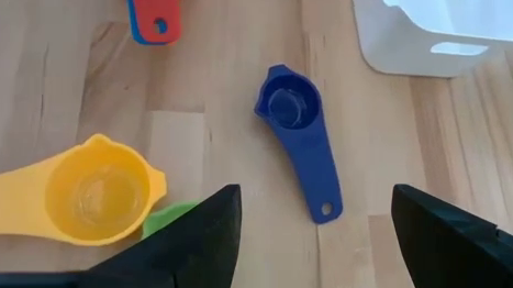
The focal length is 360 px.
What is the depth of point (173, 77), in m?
0.301
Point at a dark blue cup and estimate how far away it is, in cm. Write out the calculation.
Location: (293, 129)
Opposite edges: (269, 68), (342, 207)
Size in the image = √((342 − 269)² + (207 − 68)²) = 157 px
True size ≈ 13.3 cm
Distance = focal length × true size ÷ size in the image = 360 × 13.3 ÷ 157 = 30.5 cm
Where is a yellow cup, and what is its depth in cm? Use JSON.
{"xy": [93, 195], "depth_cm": 25.0}
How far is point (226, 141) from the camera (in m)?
0.296
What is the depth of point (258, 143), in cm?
30.4
